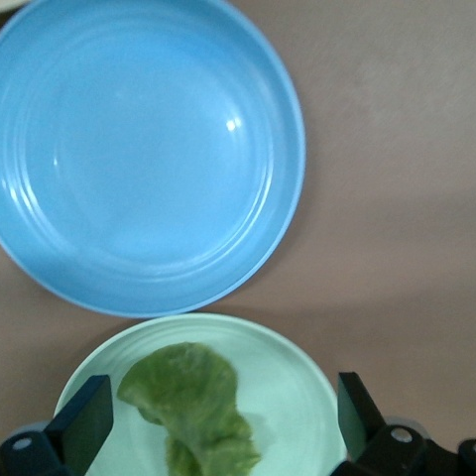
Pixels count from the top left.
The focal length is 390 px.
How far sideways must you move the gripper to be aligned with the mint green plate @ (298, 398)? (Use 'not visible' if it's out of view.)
Roughly 0.045 m to the right.
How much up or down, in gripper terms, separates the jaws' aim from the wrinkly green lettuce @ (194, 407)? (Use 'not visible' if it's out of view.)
Target offset 0.056 m down.
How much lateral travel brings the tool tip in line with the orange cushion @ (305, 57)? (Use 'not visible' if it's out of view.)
not visible
